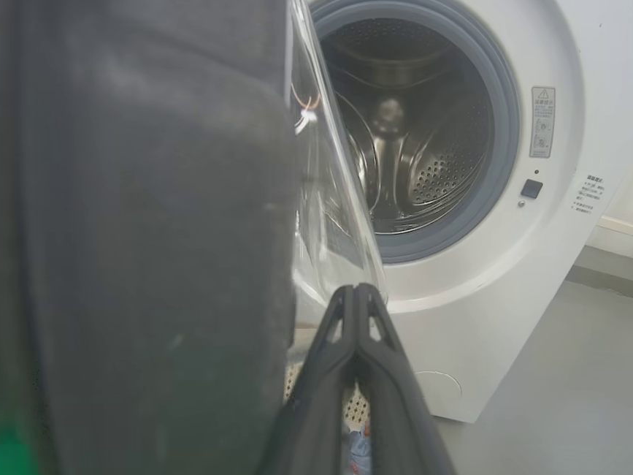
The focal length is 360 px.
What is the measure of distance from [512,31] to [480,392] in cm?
51.9

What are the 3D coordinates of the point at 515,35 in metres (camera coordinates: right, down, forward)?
(0.201, -0.206, 0.338)

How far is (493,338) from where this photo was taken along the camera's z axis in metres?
0.505

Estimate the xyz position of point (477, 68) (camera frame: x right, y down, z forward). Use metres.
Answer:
(0.174, -0.185, 0.370)

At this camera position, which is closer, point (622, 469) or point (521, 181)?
point (521, 181)

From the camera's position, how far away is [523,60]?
35.0 cm

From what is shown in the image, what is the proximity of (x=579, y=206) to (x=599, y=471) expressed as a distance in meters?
0.513

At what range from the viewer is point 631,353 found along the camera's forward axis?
86.8 centimetres

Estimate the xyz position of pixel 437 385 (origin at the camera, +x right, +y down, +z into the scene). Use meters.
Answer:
(0.195, 0.241, 0.568)

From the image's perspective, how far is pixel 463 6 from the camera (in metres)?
0.330

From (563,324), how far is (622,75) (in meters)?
0.831

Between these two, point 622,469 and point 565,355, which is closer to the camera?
point 622,469

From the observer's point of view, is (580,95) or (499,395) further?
(499,395)

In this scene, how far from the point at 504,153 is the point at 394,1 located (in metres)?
0.207

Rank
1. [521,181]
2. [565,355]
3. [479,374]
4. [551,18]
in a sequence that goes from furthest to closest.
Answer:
[565,355] → [479,374] → [521,181] → [551,18]

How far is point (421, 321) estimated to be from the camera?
51.6 cm

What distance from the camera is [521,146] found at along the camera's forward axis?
1.301 feet

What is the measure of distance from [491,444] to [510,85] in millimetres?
582

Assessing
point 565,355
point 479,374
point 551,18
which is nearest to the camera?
point 551,18

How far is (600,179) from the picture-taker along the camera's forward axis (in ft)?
1.240

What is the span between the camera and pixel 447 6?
332 mm

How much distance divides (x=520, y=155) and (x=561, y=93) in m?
0.077

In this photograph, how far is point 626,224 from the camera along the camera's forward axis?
1141mm
